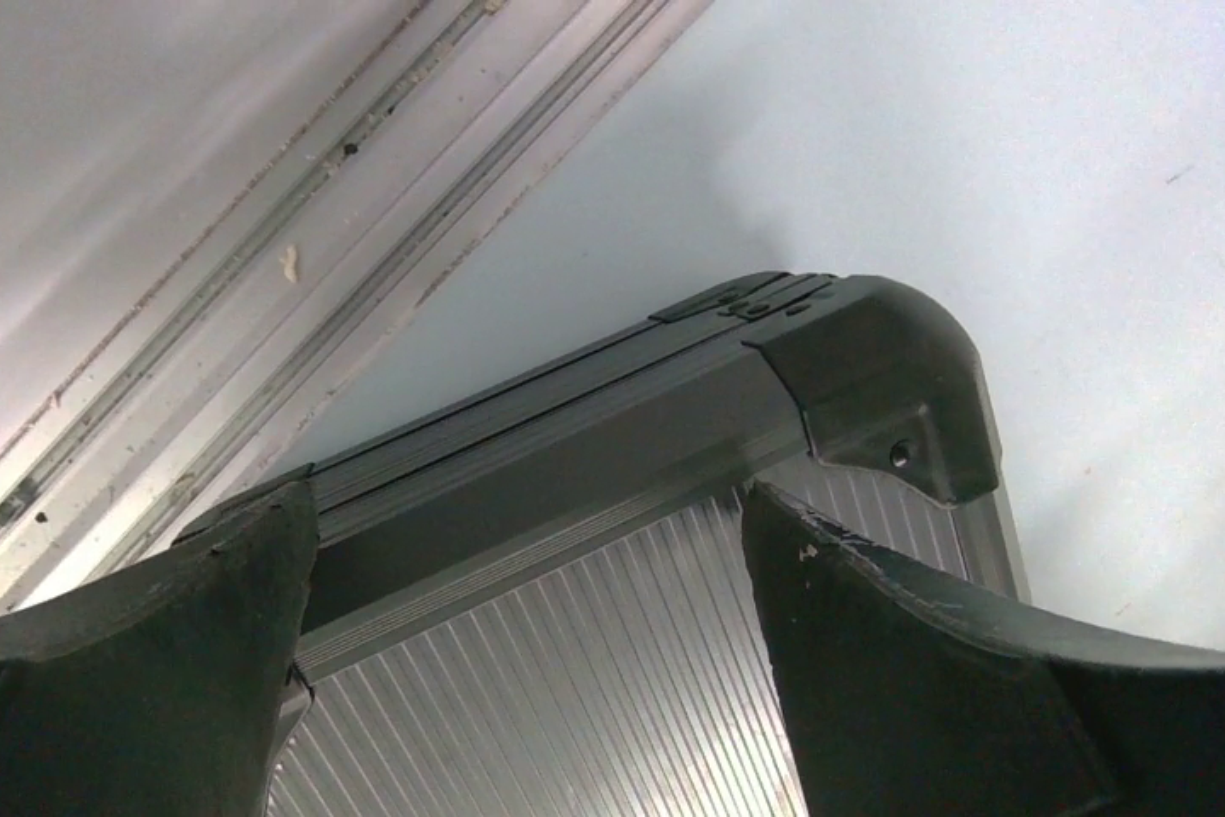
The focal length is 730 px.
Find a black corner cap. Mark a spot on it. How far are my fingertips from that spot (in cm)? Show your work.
Where the fingertips would meet: at (533, 503), depth ~ 14.9 cm
Black corner cap: at (873, 361), depth ~ 15.6 cm
Forward = object depth - fingertip depth = 15.6 - 14.9 = 0.7 cm
Right of the fingertips ~ 7.3 cm
Down from the fingertips ~ -2.9 cm
Distance = sqrt(forward**2 + right**2 + down**2) = sqrt(0.7**2 + 7.3**2 + (-2.9)**2) = 7.9 cm
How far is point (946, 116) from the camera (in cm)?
24.7
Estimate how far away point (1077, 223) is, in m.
0.264
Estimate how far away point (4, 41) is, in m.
0.192
